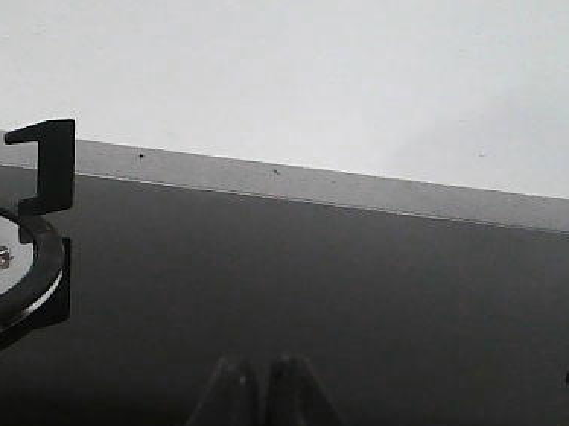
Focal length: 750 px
Between the spot at pixel [172, 192] and the spot at pixel [82, 127], the greater distance from the camera belongs to the spot at pixel [82, 127].
The spot at pixel [216, 400] appears at a camera distance of 9.4 centimeters.
The spot at pixel [172, 192] lies at a distance from the spot at pixel [216, 400] of about 40.4 centimeters.
The distance from the camera to the spot at pixel [355, 66] comes out to 55.3 centimeters.
Measured point to point, the spot at pixel [355, 66] and the spot at pixel [82, 127] are 21.1 centimeters apart.
